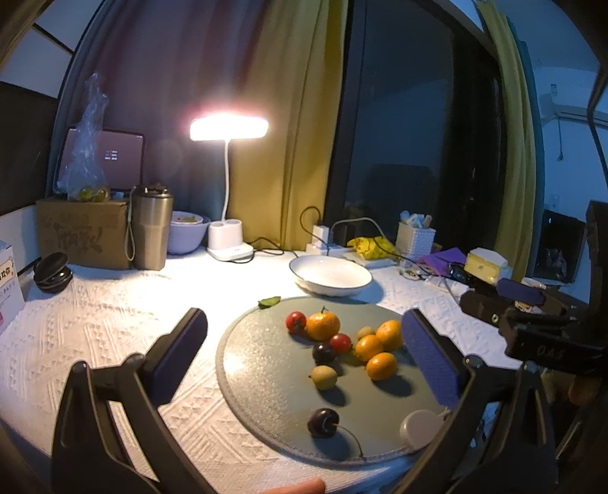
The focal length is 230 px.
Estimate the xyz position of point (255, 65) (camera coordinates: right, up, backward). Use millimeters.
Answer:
(-119, 456, -451)

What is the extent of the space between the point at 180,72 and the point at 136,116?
16.3 cm

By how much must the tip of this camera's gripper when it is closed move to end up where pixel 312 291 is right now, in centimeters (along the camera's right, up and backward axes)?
(1.8, -5.0, -29.6)

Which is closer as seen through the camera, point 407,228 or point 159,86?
point 159,86

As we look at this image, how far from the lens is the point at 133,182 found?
44.2 centimetres

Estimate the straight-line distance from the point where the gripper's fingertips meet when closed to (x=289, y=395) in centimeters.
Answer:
13.5

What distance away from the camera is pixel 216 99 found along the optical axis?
48.8 centimetres

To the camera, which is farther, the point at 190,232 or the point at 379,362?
the point at 190,232

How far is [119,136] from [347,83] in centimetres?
69.2

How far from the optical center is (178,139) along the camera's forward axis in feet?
1.655

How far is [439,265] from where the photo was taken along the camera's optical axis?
1.878 feet

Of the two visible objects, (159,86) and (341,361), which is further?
(159,86)

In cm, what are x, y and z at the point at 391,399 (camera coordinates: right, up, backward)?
(9.5, -16.5, -19.7)

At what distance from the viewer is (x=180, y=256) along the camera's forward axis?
1.624 feet

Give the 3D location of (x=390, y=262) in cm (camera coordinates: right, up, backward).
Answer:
(25.2, -4.7, -63.8)

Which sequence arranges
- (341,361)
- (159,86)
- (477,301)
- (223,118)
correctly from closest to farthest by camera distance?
(477,301), (341,361), (223,118), (159,86)

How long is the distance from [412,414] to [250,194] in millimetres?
570

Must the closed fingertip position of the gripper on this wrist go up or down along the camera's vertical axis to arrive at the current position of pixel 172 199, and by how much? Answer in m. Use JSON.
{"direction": "up", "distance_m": 0.123}

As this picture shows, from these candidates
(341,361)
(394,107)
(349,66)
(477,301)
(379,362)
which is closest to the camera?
(477,301)

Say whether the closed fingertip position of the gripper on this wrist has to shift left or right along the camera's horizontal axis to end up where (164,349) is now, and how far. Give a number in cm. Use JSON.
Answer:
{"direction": "left", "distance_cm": 5.2}

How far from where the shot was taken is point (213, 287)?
39.0cm

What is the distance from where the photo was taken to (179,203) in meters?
0.571

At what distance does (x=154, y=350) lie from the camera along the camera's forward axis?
6.8cm

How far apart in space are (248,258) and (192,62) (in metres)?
0.563

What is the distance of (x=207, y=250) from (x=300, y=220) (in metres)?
0.268

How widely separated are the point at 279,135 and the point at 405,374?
1.799 ft

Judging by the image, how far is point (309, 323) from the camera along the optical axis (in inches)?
11.35
